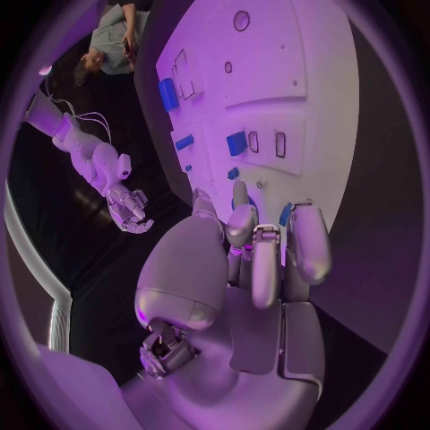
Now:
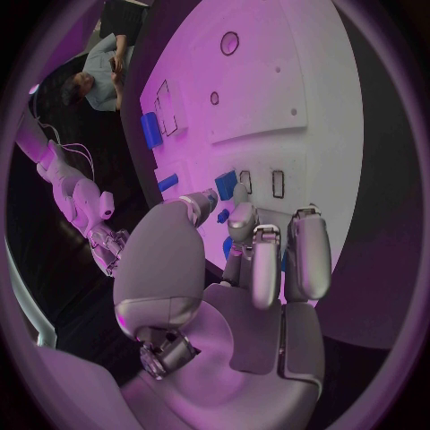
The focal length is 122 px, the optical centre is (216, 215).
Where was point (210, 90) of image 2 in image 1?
[225, 60]
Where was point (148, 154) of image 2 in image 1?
[164, 117]
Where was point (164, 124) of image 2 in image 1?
[181, 88]
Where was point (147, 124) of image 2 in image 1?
[164, 89]
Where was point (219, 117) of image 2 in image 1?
[232, 84]
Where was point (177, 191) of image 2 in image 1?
[193, 150]
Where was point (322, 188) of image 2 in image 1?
[319, 153]
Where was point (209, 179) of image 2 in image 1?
[221, 138]
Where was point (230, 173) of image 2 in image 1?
[240, 133]
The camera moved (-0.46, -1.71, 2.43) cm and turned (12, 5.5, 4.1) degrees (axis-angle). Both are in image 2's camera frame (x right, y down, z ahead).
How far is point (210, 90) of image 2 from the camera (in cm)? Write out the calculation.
In image 1: (225, 60)
Lens distortion: too large to triangulate
Depth by eye ≈ 10.8 cm
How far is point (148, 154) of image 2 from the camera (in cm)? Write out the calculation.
In image 1: (164, 117)
Lens distortion: too large to triangulate
Depth by eye ≈ 31.1 cm
